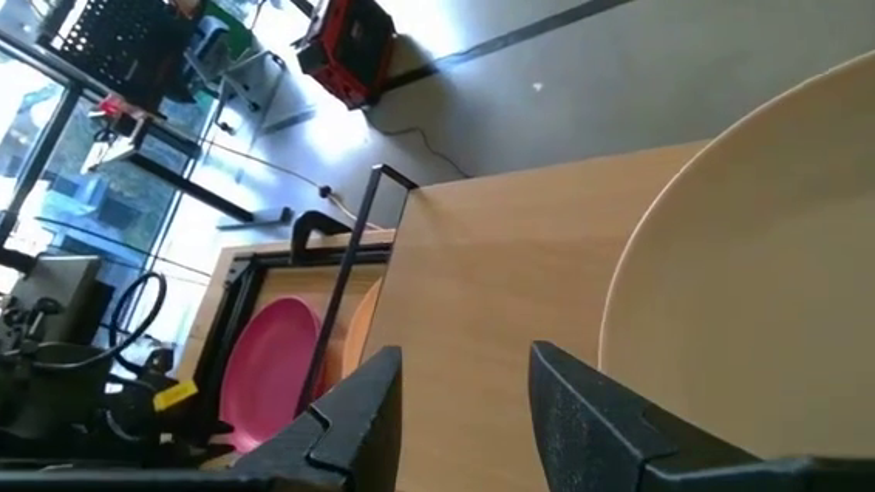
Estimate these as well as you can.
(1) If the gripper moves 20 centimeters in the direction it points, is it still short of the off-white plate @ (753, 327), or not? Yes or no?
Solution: No.
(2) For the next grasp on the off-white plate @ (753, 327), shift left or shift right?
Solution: right
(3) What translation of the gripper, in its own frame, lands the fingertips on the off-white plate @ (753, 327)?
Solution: Right by 11.8 centimeters, down by 2.8 centimeters, forward by 7.6 centimeters.
